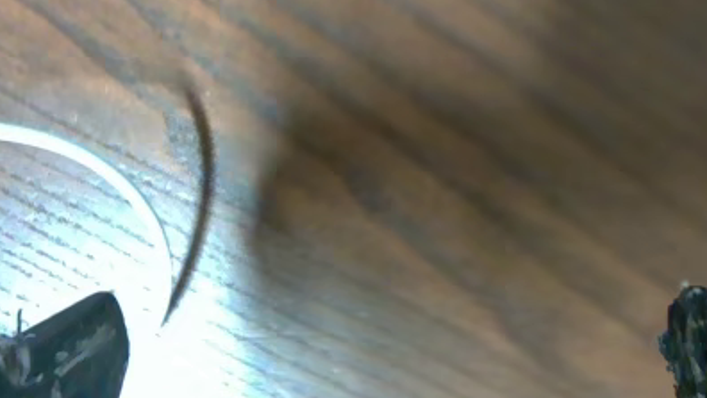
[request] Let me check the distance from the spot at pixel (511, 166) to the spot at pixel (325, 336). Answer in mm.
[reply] I'd say 62 mm.
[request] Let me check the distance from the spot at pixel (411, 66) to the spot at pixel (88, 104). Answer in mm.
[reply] I'd say 78 mm.
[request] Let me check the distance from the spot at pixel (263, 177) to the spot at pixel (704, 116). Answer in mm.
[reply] I'd say 114 mm.
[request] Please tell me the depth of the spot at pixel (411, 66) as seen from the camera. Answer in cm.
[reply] Roughly 14.0 cm.
